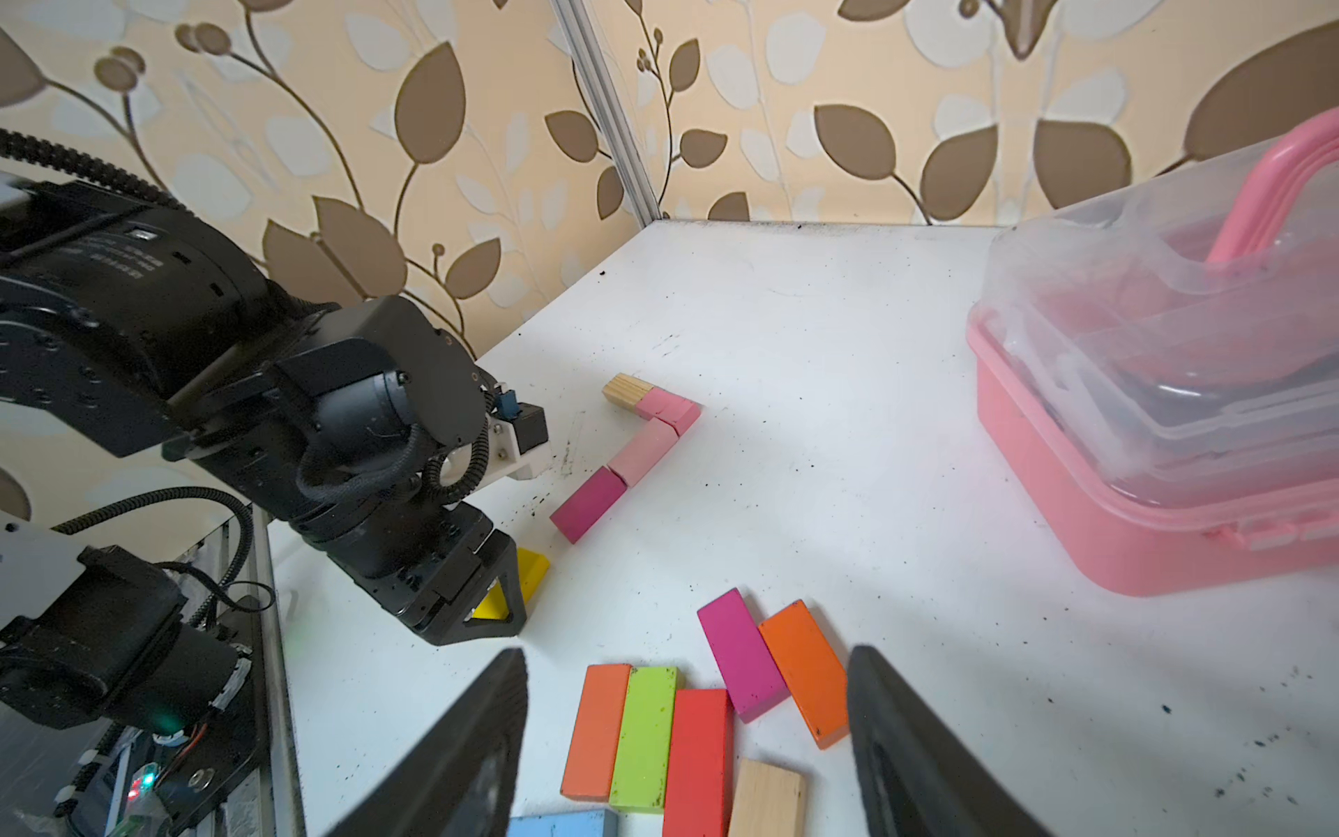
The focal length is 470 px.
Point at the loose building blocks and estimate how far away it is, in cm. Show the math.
Position in the image: (699, 755)
Endpoints: (669, 761), (733, 765)
Size in pixels = sqrt((733 - 669)^2 + (765 - 761)^2) = 64 px
Physical size: about 3.2 cm
Depth = focal length * physical size / size in pixels = 470 * 3.2 / 64 = 23.5 cm
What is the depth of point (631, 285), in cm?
69.7
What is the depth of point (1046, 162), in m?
0.44
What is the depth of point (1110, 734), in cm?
19.9
